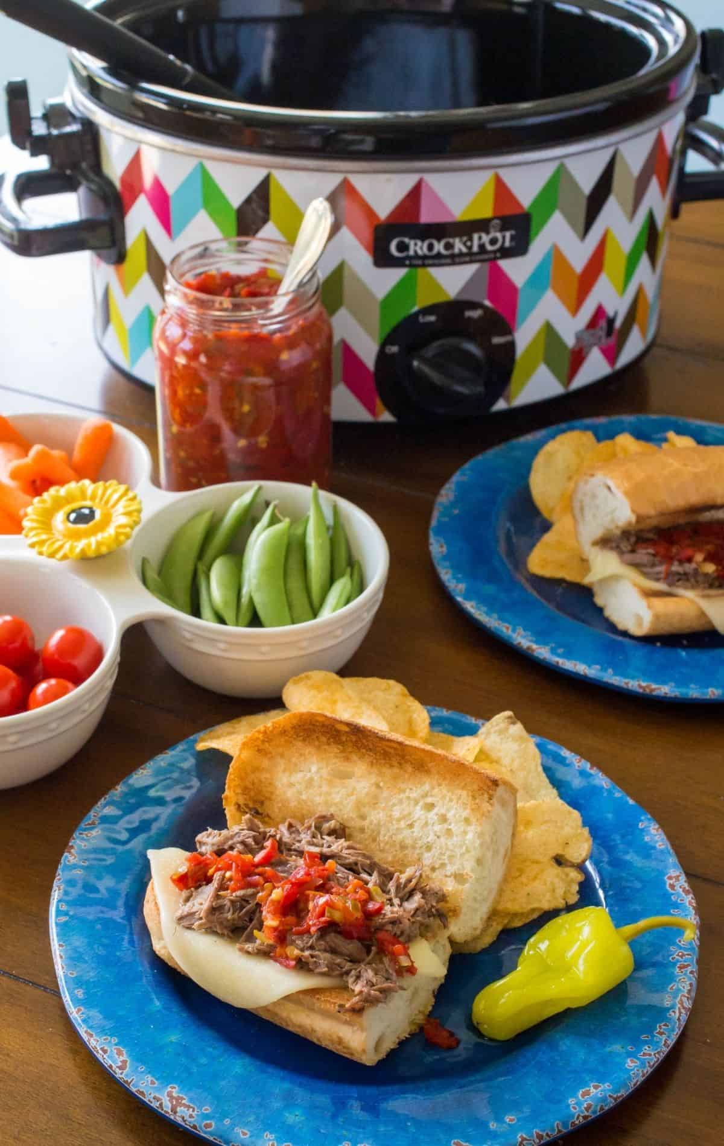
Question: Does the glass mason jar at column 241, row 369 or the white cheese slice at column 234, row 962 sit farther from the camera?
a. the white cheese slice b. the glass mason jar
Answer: b.

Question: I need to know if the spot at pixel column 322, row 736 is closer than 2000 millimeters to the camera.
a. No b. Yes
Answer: b.

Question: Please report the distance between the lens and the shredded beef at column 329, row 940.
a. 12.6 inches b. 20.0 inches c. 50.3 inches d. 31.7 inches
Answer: d.

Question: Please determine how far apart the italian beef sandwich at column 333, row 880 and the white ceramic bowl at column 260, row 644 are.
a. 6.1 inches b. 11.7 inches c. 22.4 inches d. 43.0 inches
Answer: a.

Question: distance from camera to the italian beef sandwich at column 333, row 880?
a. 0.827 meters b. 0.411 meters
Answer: a.

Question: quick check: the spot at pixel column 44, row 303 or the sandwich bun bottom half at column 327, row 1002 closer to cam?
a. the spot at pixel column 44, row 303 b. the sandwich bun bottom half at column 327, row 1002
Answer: b.

